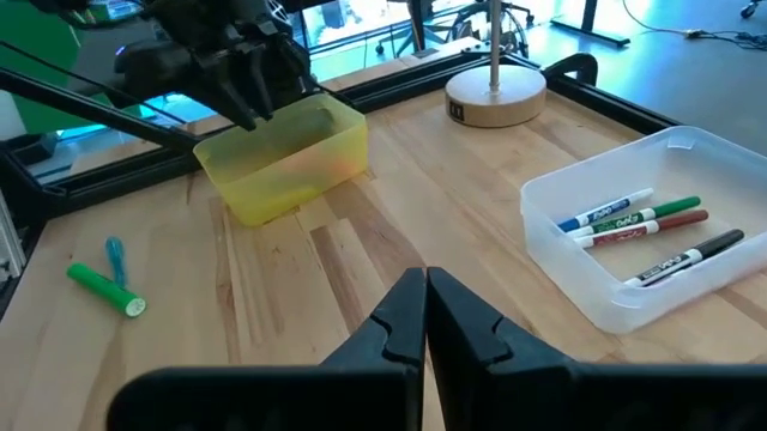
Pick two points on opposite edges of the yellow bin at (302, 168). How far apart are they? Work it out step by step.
Real size ≈ 17.7 cm
Opposite edges: (217, 189), (364, 122)
Size in the image = sqrt((364 - 217)^2 + (189 - 122)^2) = 162 px
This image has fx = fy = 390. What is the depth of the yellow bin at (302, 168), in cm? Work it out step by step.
Distance from the camera = focal length * real size / size in the image = 390 * 17.7 / 162 = 42.6 cm
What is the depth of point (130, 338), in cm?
34.7
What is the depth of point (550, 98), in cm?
56.2
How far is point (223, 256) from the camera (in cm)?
41.1
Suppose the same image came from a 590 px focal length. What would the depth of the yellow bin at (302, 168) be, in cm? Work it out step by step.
Distance from the camera = focal length * real size / size in the image = 590 * 17.7 / 162 = 64.5 cm
